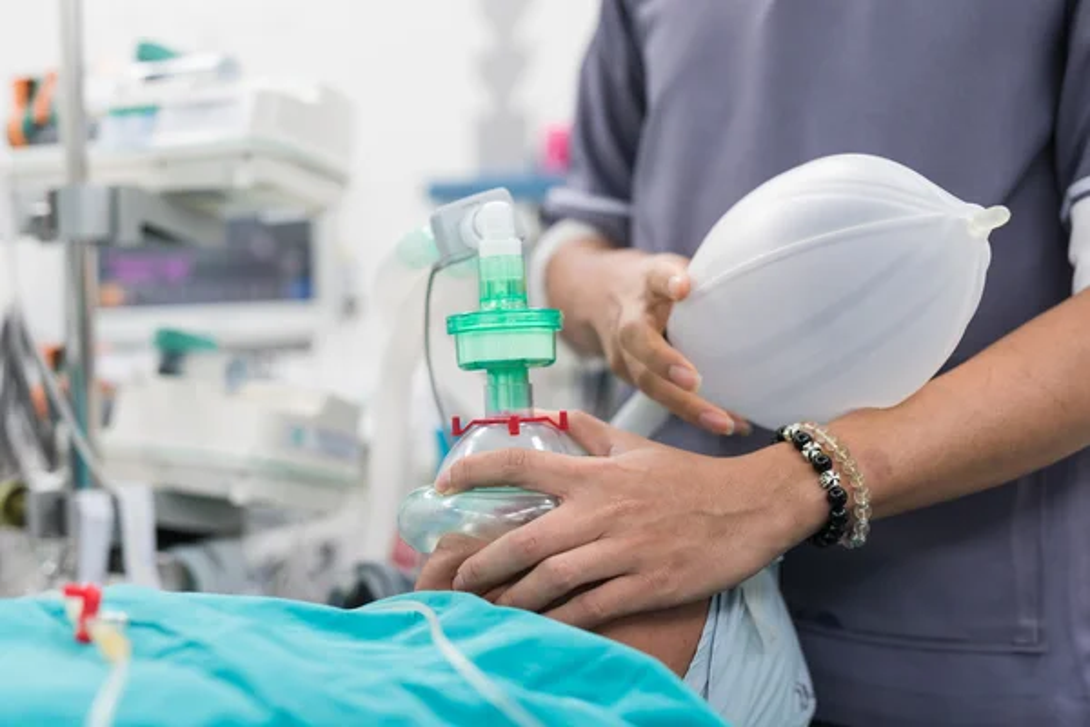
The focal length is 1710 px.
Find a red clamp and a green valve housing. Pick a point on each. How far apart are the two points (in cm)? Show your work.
Red clamp: pixel (509, 422), depth: about 75.6 cm
Green valve housing: pixel (504, 318), depth: about 74.0 cm
Offset across the image: about 4.5 cm
Depth offset = 75.6 - 74.0 = 1.6 cm
Distance = sqrt(offset across the image^2 + depth offset^2) = sqrt(4.5^2 + 1.6^2) = 4.8 cm
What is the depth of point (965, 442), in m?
0.777
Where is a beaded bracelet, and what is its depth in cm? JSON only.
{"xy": [827, 484], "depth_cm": 75.5}
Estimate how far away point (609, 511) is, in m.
0.716
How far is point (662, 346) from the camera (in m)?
0.807
